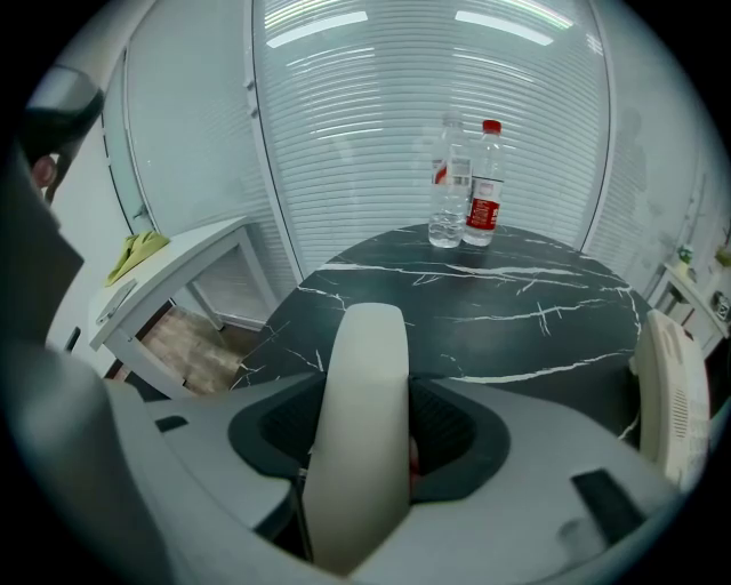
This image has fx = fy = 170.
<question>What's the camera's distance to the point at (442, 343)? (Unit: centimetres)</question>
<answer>Around 14.2 centimetres.</answer>
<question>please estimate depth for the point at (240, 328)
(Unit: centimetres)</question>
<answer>Depth: 110.1 centimetres.</answer>
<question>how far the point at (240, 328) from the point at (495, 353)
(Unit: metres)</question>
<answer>Around 1.457 metres.</answer>
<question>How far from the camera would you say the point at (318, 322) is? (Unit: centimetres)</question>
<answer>The point at (318, 322) sits about 17.4 centimetres away.</answer>
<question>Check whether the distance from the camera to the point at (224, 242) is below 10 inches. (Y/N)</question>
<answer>N.</answer>
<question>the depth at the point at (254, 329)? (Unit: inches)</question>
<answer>The depth is 42.3 inches.</answer>
